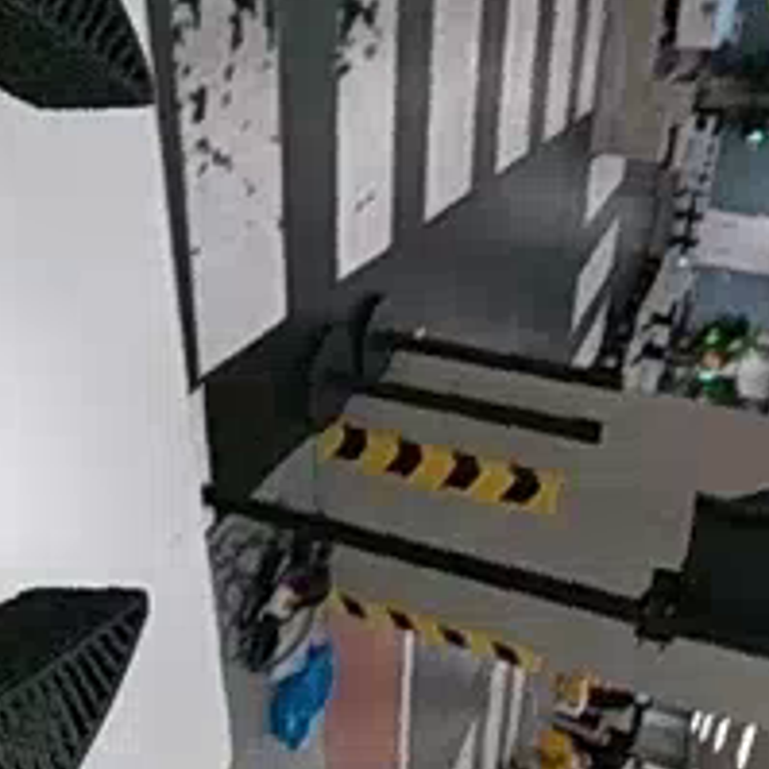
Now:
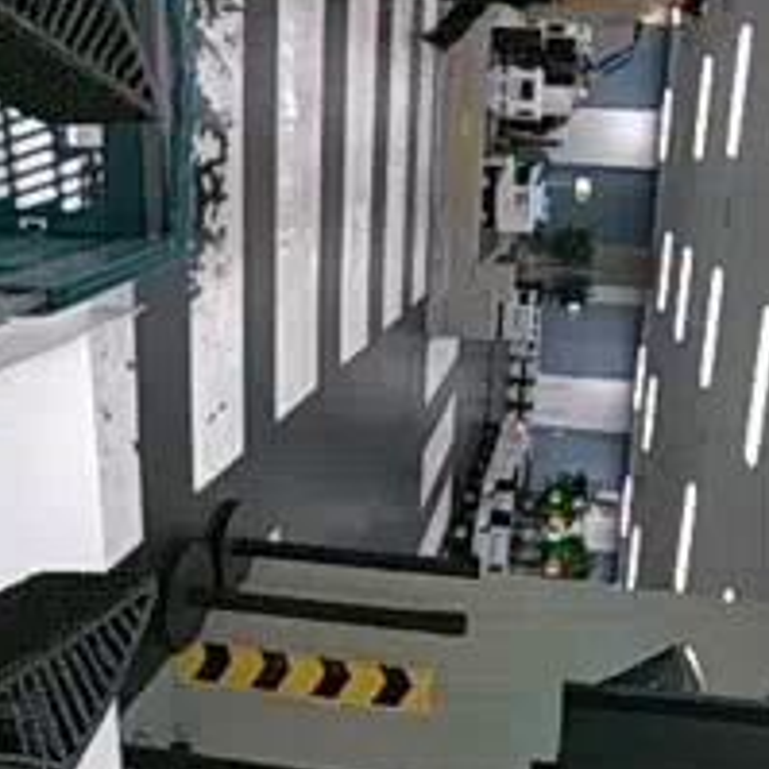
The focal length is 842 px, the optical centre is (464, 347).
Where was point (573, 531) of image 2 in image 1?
[727, 372]
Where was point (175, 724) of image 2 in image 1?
[314, 497]
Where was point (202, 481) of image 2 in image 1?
[347, 269]
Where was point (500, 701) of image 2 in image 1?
[630, 512]
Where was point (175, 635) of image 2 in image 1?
[318, 416]
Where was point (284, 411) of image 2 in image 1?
[434, 211]
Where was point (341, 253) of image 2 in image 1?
[504, 51]
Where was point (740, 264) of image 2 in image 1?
out of view
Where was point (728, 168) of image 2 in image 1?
out of view
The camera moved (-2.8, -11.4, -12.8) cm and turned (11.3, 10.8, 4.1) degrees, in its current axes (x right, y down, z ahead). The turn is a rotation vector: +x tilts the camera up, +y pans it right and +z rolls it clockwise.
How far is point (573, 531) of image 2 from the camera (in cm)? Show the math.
Same point in image 1: (727, 372)
Lens distortion: small
Without the rotation = (727, 372) rotated by (-11.3, -10.8, -4.1) degrees = (571, 524)
Disparity in y = 524 - 531 = -7 px, too small to triangulate
Depth by eye: about 1085.7 cm
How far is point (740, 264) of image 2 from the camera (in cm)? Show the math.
Same point in image 1: out of view, so can't triangulate
Depth by eye: about 764.8 cm
